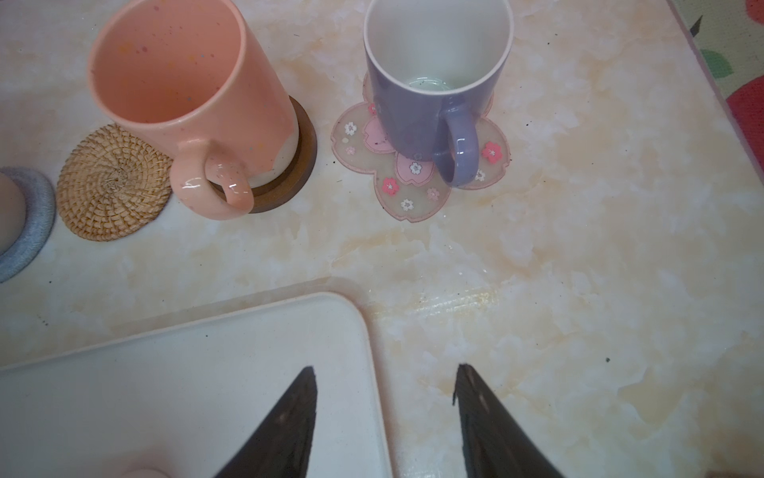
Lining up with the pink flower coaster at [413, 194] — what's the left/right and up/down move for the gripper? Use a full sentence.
For the TCP to aim directly at the pink flower coaster at [413, 194], the required in-plane correction is 2.4 cm to the right and 1.3 cm up.
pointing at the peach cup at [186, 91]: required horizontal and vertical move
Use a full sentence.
In the plane perpendicular to the gripper's axis, the tool must move to align with the peach cup at [186, 91] by 15.0 cm to the left and 8.6 cm up.
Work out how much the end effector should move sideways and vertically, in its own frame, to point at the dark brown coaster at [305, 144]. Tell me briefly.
It's 7.0 cm to the left and 4.7 cm up.
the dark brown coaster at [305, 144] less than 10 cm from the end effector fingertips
nope
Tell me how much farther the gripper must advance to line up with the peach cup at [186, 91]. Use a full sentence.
For the fingertips to be even with the peach cup at [186, 91], the arm must advance 15.9 cm.
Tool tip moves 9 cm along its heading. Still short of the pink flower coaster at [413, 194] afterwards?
yep
